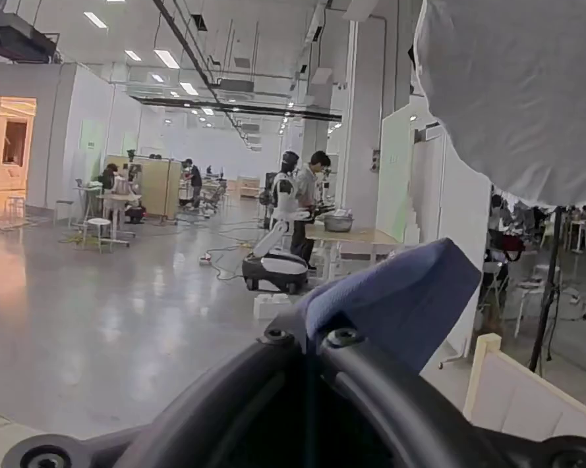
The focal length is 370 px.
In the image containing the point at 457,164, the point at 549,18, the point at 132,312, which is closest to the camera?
the point at 549,18

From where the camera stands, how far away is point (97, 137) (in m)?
6.519

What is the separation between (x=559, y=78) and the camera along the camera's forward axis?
63.8cm

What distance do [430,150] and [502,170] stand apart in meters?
2.854

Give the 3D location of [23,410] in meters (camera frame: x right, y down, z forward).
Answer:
(-1.383, 0.991, 1.523)

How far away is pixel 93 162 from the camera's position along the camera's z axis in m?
6.526

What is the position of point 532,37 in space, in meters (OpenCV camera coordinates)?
(0.512, -0.393, 0.606)

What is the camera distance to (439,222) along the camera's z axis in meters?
3.237

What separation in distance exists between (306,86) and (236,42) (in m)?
1.745

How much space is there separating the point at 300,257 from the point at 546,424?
150.22 inches

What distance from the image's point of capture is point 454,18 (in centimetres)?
65.7

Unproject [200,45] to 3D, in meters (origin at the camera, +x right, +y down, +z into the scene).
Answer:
(-1.955, -3.807, 6.866)

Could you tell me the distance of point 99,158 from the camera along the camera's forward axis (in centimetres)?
661.2

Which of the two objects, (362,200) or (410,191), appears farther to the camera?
(362,200)

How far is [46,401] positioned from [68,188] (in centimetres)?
544.6

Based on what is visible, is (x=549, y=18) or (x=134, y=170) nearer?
(x=549, y=18)

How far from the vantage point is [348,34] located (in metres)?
6.067

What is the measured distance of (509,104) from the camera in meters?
0.745

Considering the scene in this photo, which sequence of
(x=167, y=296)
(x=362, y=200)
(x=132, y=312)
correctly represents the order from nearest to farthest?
(x=132, y=312) → (x=167, y=296) → (x=362, y=200)

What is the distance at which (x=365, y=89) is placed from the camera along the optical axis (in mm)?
5607

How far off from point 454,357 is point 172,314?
2364 millimetres

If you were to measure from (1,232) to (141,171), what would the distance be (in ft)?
9.113
